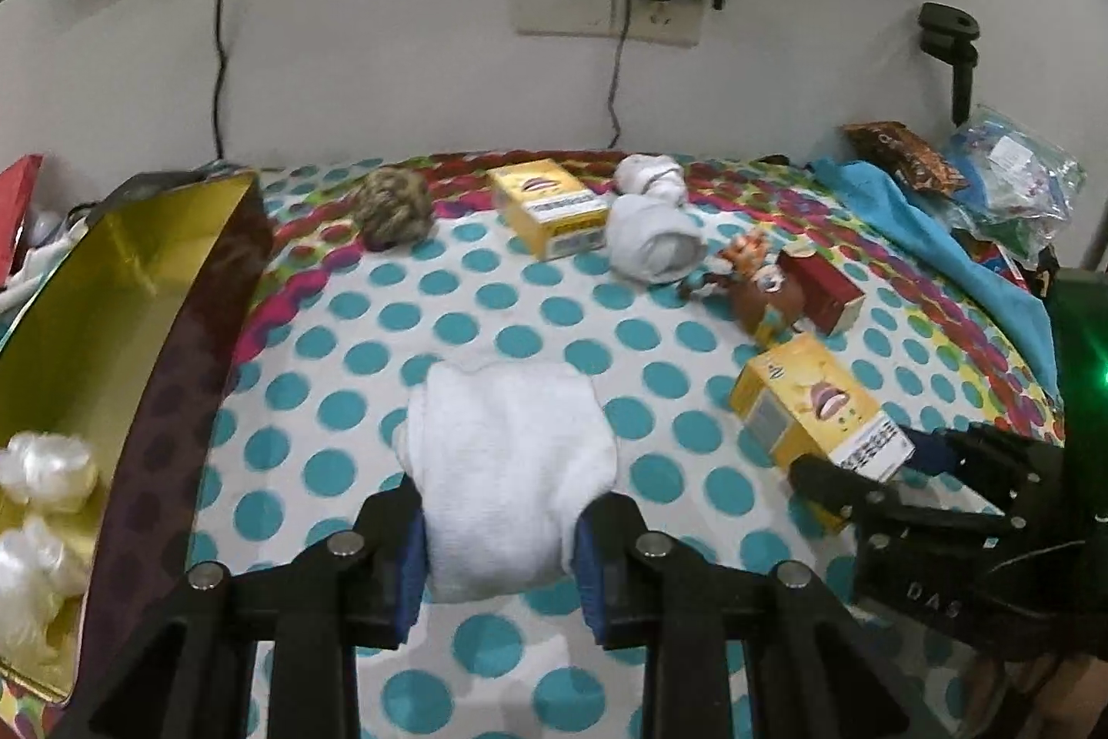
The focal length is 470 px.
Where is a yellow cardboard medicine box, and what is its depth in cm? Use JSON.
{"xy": [559, 217], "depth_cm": 28.2}
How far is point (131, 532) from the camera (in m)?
0.119
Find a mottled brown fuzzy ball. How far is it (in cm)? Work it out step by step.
Position in the image: (392, 206)
Endpoints: (351, 215), (430, 198)
Size in the image = √((430 - 351)² + (215 - 198)²) = 81 px
Real size ≈ 5.3 cm
Depth = focal length · real size / size in the image = 470 · 5.3 / 81 = 30.8 cm
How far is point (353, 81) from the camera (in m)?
0.380
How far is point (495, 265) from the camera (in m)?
0.296
